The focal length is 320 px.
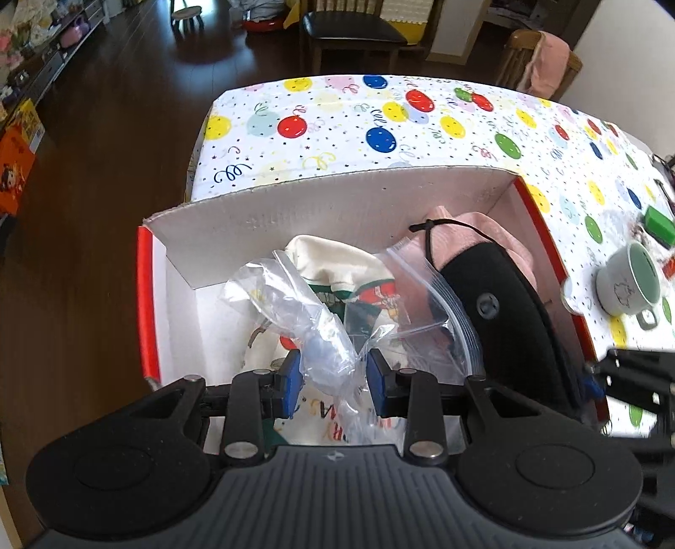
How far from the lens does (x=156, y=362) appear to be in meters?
0.138

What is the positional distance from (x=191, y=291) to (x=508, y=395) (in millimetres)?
242

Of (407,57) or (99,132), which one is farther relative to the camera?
(407,57)

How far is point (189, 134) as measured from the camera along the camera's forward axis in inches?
48.78

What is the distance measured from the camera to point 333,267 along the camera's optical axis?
0.717 ft

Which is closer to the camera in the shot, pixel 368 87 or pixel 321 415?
pixel 321 415

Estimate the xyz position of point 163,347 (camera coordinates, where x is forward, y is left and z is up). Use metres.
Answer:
(0.149, 0.091, -0.035)

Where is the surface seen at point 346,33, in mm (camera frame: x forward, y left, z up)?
(1023, -50, 1039)

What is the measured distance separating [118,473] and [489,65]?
274.7 cm

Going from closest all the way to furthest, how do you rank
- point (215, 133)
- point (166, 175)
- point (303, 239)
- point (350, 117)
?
point (303, 239) → point (215, 133) → point (350, 117) → point (166, 175)

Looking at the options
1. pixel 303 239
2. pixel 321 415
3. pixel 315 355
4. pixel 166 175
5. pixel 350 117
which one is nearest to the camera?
pixel 315 355

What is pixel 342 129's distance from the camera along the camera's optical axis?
0.349m

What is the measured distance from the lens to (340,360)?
0.457 ft

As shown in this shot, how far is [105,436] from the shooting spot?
0.172 feet

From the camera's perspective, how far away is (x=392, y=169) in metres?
0.193

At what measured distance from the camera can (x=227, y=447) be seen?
5.8 cm

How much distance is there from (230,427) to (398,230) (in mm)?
222

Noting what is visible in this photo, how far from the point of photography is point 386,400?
0.094 m

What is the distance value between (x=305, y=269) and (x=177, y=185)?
115.1cm

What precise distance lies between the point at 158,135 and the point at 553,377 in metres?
1.642

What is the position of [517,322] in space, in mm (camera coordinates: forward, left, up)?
(149, -99, -22)

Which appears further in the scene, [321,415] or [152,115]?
[152,115]

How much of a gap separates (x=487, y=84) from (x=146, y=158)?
2.117 meters
